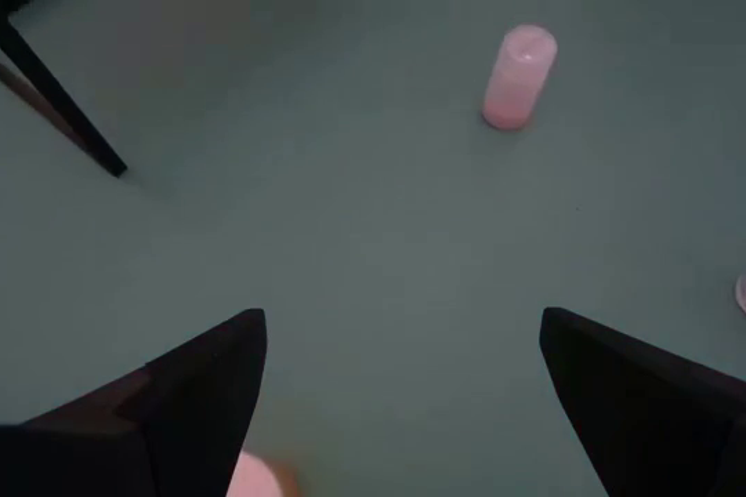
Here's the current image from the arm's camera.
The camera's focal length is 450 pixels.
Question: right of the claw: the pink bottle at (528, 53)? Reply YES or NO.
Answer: YES

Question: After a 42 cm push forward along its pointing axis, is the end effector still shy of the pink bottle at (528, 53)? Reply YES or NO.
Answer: NO

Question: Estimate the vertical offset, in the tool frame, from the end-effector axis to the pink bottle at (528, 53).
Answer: up: 7.6 cm

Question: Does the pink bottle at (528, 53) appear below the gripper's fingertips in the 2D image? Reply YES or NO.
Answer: NO

